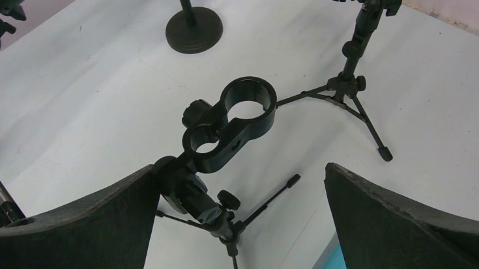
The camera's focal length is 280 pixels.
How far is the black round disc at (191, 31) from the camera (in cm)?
53.5
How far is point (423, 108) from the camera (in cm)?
43.0
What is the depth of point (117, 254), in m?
0.097
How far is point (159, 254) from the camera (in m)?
0.373
